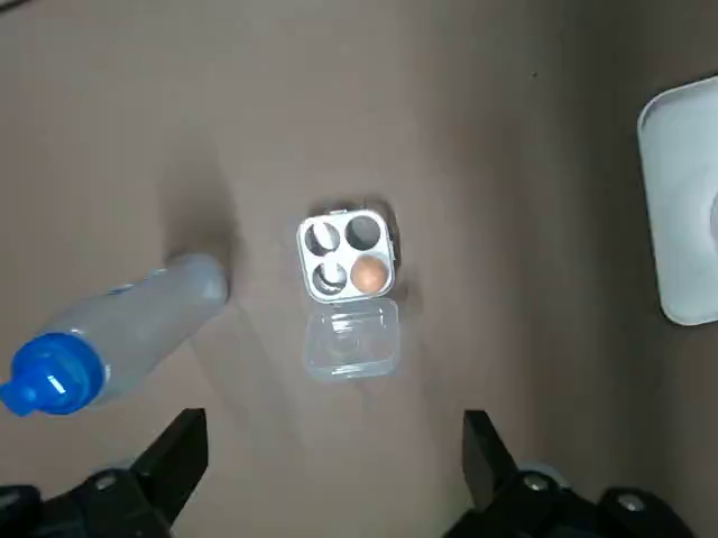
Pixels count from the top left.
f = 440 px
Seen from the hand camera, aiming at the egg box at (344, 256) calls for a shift up.
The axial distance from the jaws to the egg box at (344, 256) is 0.353 m.
